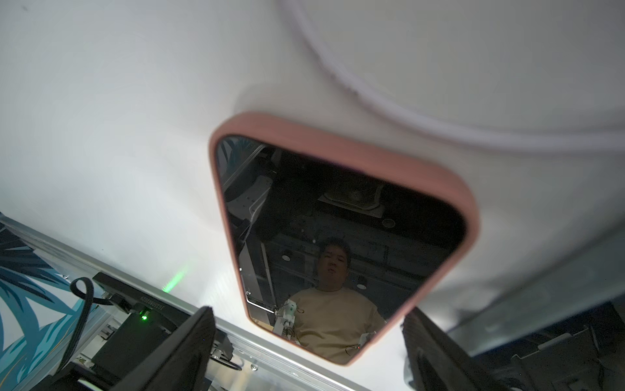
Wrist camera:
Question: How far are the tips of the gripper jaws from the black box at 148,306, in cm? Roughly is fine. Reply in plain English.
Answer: About 24 centimeters.

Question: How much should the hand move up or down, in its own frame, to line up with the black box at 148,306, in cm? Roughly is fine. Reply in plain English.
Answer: Shift 13 centimeters down.

